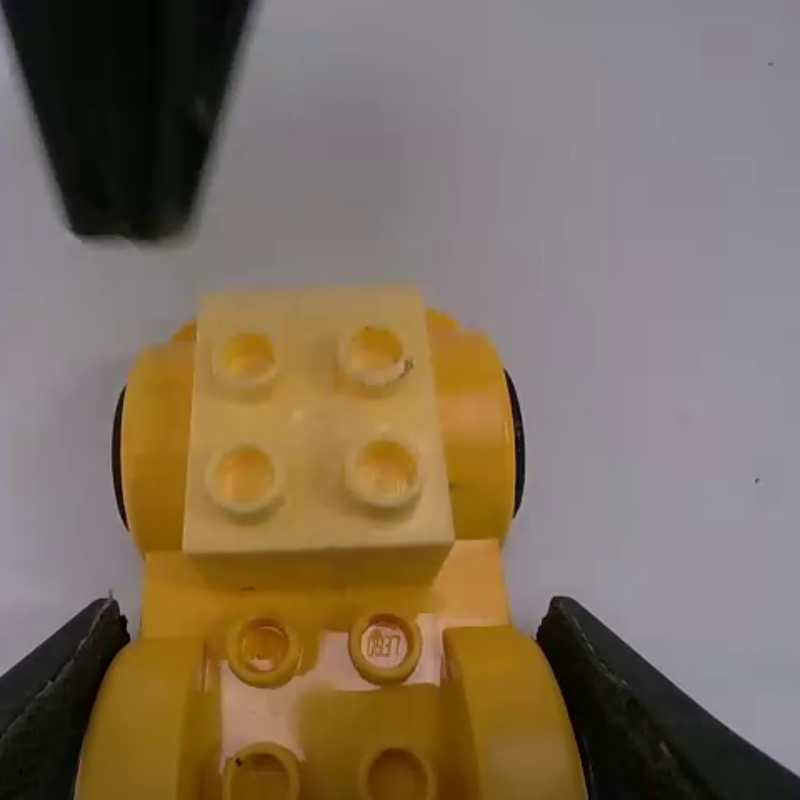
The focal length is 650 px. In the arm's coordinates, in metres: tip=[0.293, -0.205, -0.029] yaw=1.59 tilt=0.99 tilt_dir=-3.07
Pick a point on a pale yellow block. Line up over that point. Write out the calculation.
Pale yellow block: pixel (319, 415)
Where the gripper would land: (319, 642)
Gap right in the image: about 0.002 m
Gap up in the image: about 0.023 m
Image right, in the arm's axes = (cos(yaw), sin(yaw)) = (cos(1.59), sin(1.59)) = (-0.019, 1.000)
Image up, in the arm's axes = (-sin(yaw), cos(yaw)) = (-1.000, -0.019)
Move = gap right * image right + gap up * image up = 0.002 * (-0.019, 1.000) + 0.023 * (-1.000, -0.019) = (-0.023, 0.002) m
Target = tip + move = (0.293, -0.205) + (-0.023, 0.002) = (0.270, -0.203) m
Length of the move = sqrt((-0.023)^2 + 0.002^2) = 0.023 m
Already lined up (within 0.02 m)? 0.023 >= 0.02, so no
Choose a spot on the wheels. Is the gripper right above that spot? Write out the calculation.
Wheels: pixel (517, 440)
Where the gripper would land: (319, 642)
Gap right in the image: about 0.031 m
Gap up in the image: about 0.026 m
Image right, in the arm's axes = (cos(yaw), sin(yaw)) = (cos(1.59), sin(1.59)) = (-0.019, 1.000)
Image up, in the arm's axes = (-sin(yaw), cos(yaw)) = (-1.000, -0.019)
Move = gap right * image right + gap up * image up = 0.031 * (-0.019, 1.000) + 0.026 * (-1.000, -0.019) = (-0.027, 0.031) m
Target = tip + move = (0.293, -0.205) + (-0.027, 0.031) = (0.266, -0.174) m
Length of the move = sqrt((-0.027)^2 + 0.031^2) = 0.041 m
Lined up (within 0.02 m)? 0.041 >= 0.02, so no
